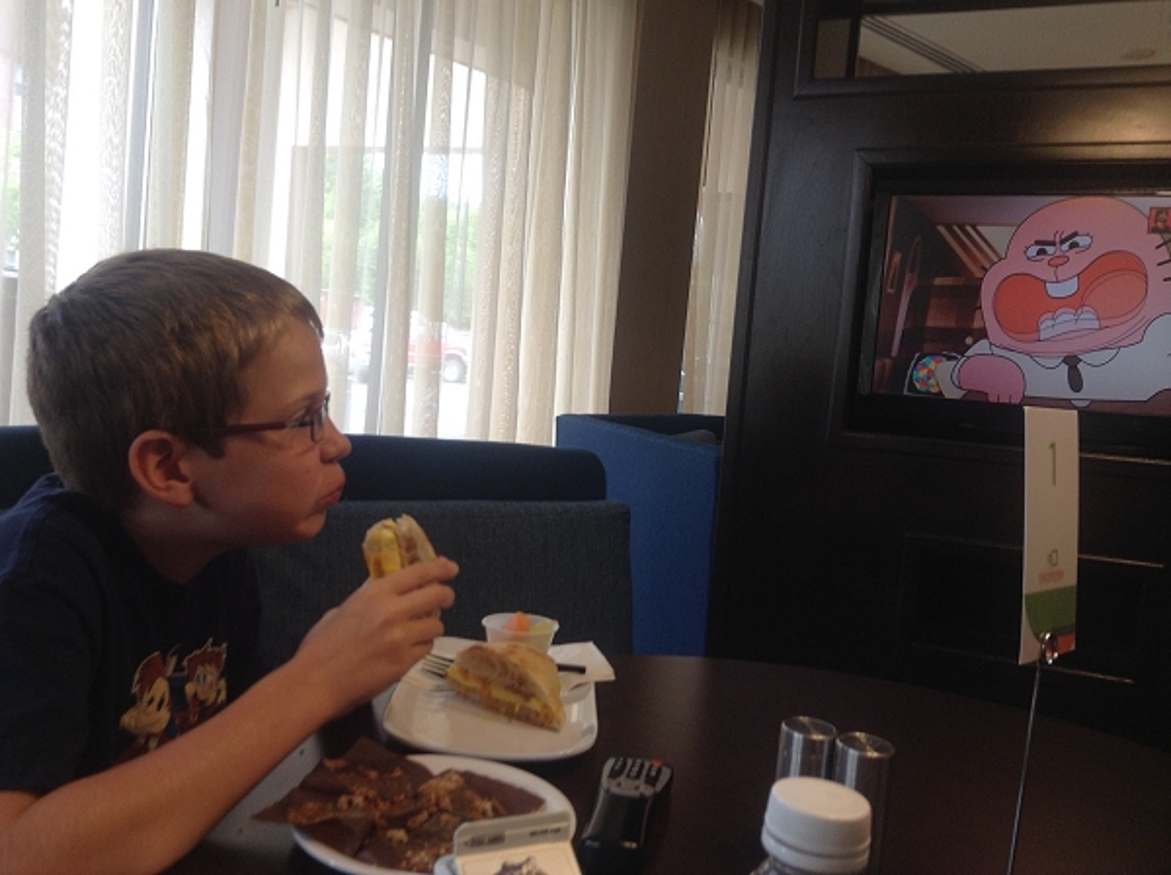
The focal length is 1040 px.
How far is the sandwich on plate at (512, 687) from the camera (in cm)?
106.0
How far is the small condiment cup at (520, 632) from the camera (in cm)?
122.9
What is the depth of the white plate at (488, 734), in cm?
100.5
